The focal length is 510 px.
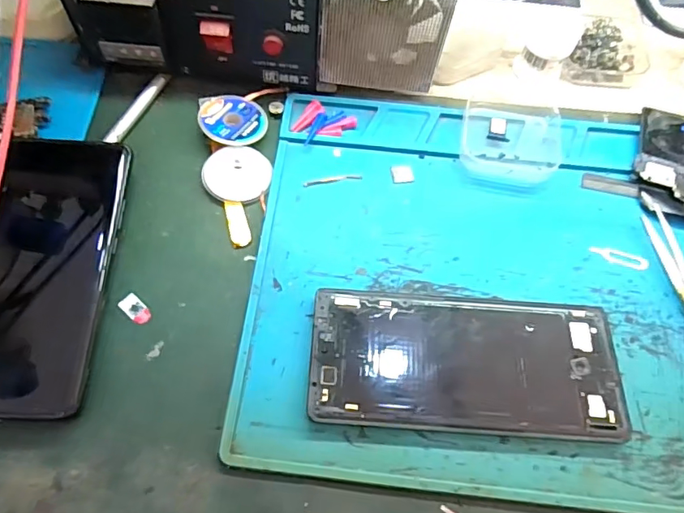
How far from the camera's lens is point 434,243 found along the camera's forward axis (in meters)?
0.315

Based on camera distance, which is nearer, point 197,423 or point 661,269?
point 197,423

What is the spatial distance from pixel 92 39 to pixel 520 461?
361mm

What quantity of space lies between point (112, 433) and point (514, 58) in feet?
1.218

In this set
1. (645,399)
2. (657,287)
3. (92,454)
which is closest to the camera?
(92,454)

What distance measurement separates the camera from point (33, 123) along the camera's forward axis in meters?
0.332

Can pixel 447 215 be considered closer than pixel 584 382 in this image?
No

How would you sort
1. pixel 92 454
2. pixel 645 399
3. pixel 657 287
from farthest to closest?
1. pixel 657 287
2. pixel 645 399
3. pixel 92 454

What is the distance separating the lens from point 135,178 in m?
0.327

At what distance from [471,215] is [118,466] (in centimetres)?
24.4

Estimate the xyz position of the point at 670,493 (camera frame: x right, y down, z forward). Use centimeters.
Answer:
(16.1, 11.7, 25.5)

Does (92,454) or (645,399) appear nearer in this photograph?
(92,454)

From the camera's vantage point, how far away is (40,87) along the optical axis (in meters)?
0.339

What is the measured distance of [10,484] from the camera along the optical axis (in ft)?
0.791

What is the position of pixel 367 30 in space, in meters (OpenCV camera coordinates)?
(0.015, -0.141, 0.316)

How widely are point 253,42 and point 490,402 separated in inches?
10.16

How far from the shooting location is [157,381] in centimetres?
26.9

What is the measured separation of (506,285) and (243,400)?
0.164 metres

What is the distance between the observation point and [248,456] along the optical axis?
9.92 inches

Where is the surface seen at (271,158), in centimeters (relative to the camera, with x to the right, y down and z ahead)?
(-4.7, -6.5, 33.8)

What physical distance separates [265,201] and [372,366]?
12.6cm

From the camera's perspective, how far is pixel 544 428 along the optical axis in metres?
0.263

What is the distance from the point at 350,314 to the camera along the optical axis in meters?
0.283
